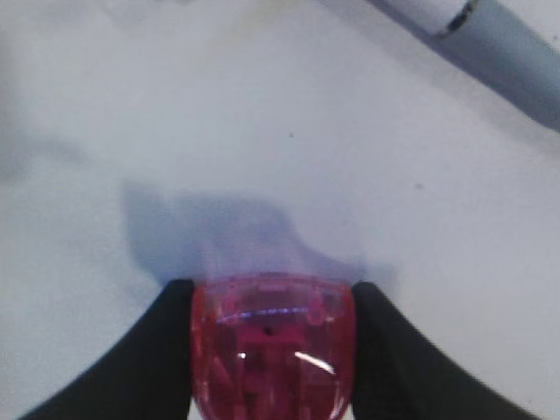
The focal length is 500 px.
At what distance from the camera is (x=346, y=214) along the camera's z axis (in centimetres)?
11.8

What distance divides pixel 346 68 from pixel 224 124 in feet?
0.09

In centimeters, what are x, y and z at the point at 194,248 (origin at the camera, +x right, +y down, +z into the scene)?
(-2.0, 0.9, 11.8)

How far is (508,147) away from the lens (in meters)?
0.12

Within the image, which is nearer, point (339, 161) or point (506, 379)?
point (339, 161)

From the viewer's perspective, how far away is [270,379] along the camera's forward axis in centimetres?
11.0

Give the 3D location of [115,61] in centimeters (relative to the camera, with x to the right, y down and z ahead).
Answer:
(-3.4, -3.1, 10.2)

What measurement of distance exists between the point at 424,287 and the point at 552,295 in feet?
0.11

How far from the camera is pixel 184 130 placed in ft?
0.36

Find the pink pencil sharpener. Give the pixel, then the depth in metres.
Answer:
(272, 359), 0.110 metres

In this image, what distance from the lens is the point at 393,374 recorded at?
0.09 m

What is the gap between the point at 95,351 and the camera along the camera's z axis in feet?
0.41

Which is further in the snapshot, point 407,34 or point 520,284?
point 520,284

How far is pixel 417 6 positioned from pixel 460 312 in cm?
7.5

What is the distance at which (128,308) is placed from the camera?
0.12m

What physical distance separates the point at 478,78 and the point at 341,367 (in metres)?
0.07

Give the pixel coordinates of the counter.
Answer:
[242, 112]

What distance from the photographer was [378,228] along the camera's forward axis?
0.12 m
